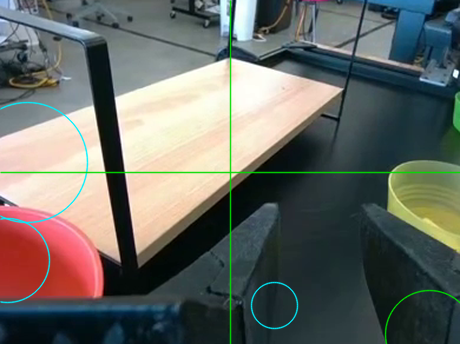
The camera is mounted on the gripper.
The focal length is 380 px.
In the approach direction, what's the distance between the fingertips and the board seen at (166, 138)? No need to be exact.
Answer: 0.26 m
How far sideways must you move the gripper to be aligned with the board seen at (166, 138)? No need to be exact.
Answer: Left by 0.13 m
